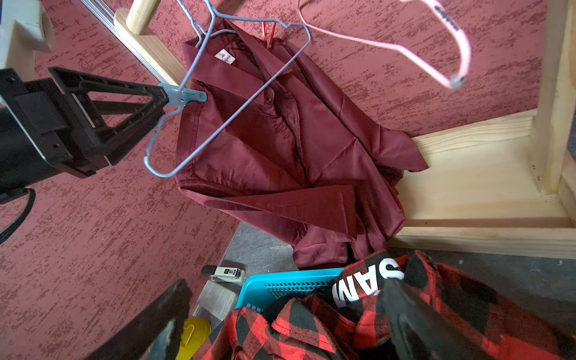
### how much left or right till im lined up with the maroon satin shirt at (301,169)
Measure in cm. Digits only. Count right as positive.
3.1

### Would the gripper have to move left or right to meet the red-and-black plaid shirt at (315,329)?
right

### how far forward along the tool axis is the maroon satin shirt at (301,169) relative to the finger tips
Measure in cm. Digits only.
31.6

